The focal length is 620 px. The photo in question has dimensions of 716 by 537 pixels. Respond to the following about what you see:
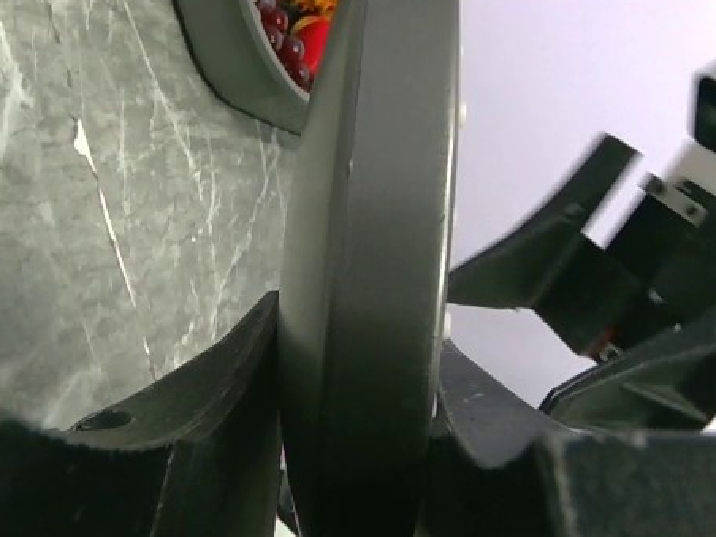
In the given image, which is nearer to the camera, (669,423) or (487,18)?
(669,423)

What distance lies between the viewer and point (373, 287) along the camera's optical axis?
6.8 cm

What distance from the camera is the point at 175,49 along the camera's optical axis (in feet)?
1.35

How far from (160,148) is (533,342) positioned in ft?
2.18

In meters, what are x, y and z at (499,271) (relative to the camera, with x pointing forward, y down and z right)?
(0.297, 0.001, 0.068)

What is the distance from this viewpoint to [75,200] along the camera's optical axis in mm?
295

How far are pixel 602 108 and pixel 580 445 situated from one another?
879 millimetres

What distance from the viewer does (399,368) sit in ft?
0.23

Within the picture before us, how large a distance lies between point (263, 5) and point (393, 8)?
40.5 cm

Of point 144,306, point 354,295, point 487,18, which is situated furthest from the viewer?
point 487,18

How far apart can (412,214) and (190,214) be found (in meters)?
0.33

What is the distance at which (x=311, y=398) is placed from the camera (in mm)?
74

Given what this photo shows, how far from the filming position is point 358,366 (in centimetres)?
6.8

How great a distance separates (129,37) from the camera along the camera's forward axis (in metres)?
0.37

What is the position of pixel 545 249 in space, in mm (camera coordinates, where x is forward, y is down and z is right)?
(303, -9, 93)

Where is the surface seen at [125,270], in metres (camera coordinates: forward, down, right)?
(0.316, 0.001, -0.117)

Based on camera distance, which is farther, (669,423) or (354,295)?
(669,423)

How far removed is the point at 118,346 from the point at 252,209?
0.18 metres

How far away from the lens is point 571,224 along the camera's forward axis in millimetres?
300

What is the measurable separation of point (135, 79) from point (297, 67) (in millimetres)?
162

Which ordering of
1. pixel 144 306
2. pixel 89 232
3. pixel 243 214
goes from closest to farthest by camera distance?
pixel 89 232 → pixel 144 306 → pixel 243 214

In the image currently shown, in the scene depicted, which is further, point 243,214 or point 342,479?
point 243,214

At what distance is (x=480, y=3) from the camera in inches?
33.49
